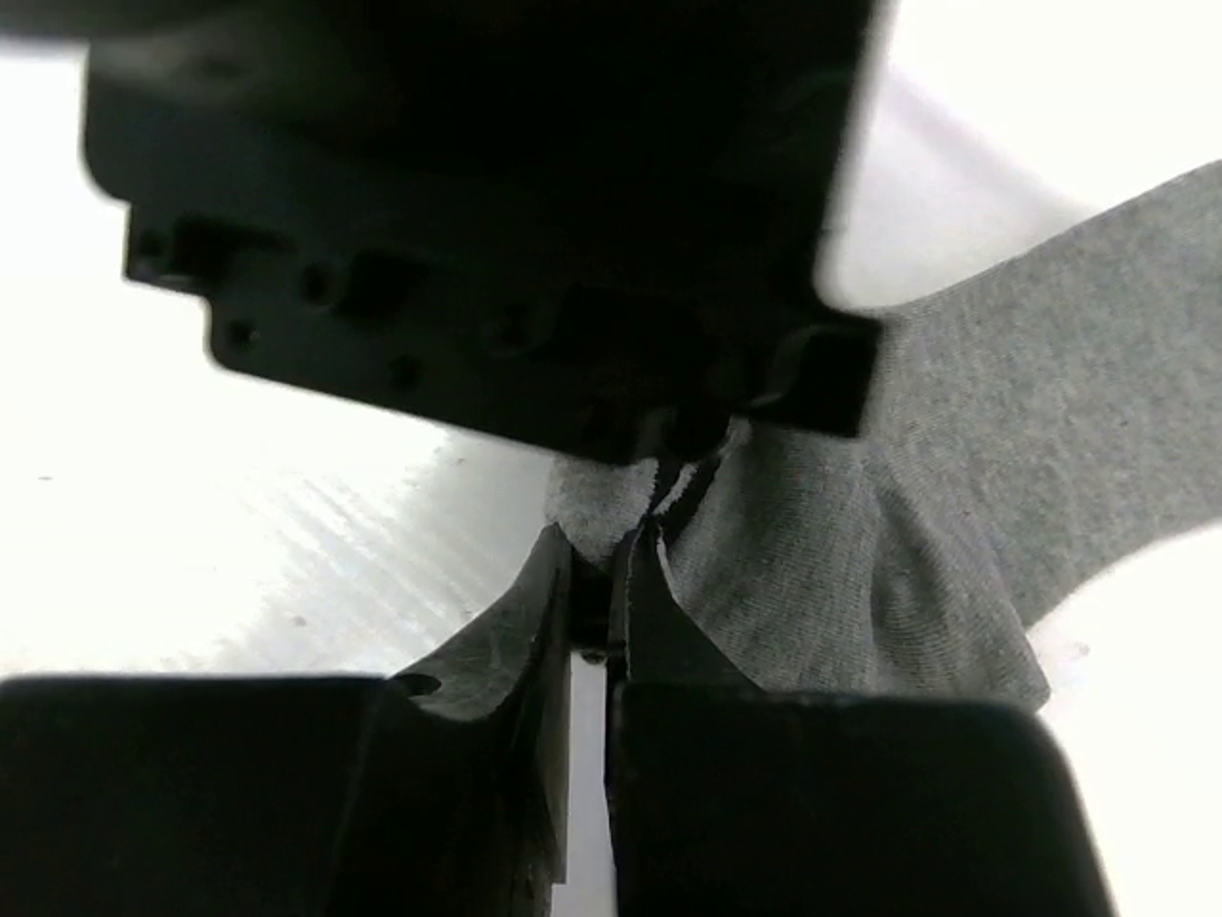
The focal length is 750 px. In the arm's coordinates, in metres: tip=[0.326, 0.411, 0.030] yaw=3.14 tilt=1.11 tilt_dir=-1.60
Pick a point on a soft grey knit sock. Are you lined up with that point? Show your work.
Soft grey knit sock: pixel (1045, 438)
Going straight down, the gripper lands at: (599, 557)
Gap right in the image ≈ 0.109 m
Gap up in the image ≈ 0.030 m
Image right, in the arm's axes = (cos(yaw), sin(yaw)) = (cos(3.14), sin(3.14)) = (-1.000, 0.002)
Image up, in the arm's axes = (-sin(yaw), cos(yaw)) = (-0.002, -1.000)
Move = gap right * image right + gap up * image up = 0.109 * (-1.000, 0.002) + 0.030 * (-0.002, -1.000) = (-0.109, -0.030) m
Goal = tip + move = (0.326, 0.411) + (-0.109, -0.030) = (0.217, 0.381) m
Length of the move = sqrt((-0.109)^2 + (-0.030)^2) = 0.113 m
Lined up (within 0.02 m)? 0.113 >= 0.02, so no
